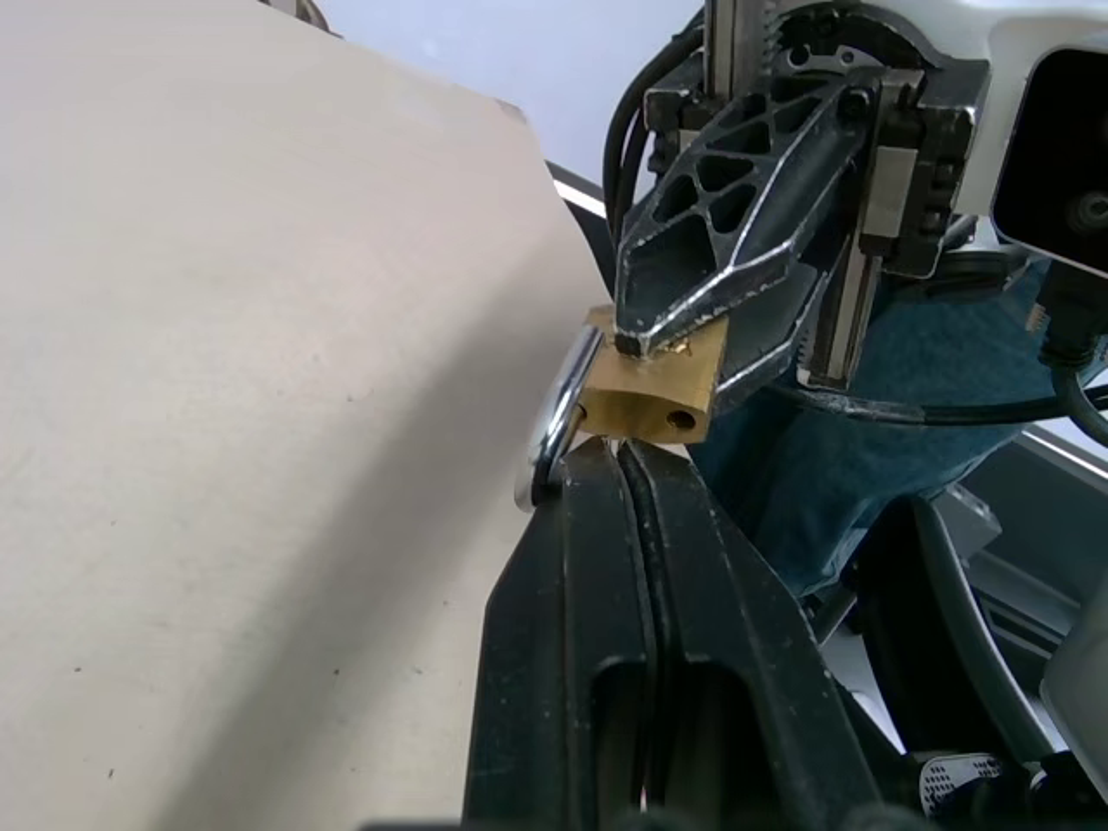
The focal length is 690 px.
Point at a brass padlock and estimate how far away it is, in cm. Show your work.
Pixel: (651, 399)
Edges: (590, 370), (716, 383)
Apparent size = sqrt((716 - 590)**2 + (383 - 370)**2) = 127 px
True size ~ 1.7 cm
Distance from the camera = focal length * true size / apparent size = 690 * 1.7 / 127 = 9.2 cm
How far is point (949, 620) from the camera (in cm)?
41.9
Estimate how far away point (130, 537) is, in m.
0.165
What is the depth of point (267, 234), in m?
0.279
